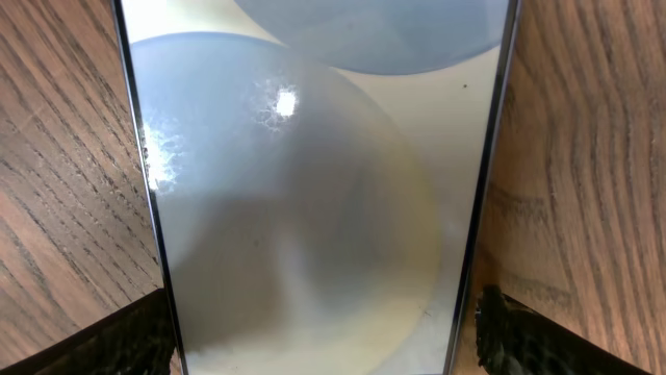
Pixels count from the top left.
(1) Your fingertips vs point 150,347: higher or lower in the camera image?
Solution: higher
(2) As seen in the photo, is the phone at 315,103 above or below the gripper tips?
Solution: above
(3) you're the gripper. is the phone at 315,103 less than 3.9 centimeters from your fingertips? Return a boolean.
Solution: false
